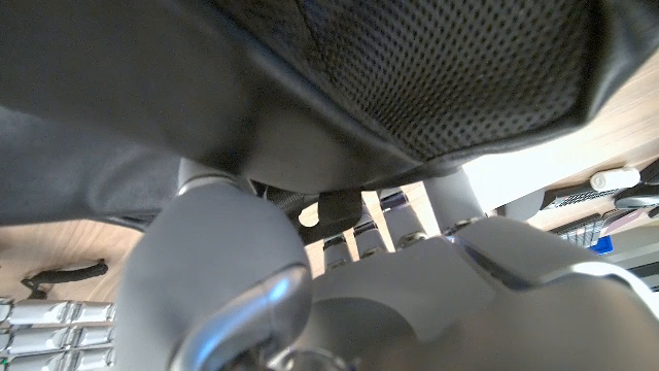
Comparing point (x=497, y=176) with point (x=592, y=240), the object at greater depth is point (x=592, y=240).
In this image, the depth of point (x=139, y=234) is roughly 26 centimeters.
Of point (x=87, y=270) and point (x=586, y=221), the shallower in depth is point (x=87, y=270).
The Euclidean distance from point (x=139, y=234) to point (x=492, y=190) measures 44 centimeters.
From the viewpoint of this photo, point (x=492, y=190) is 30 centimeters away.
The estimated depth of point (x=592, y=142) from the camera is 25 centimeters.
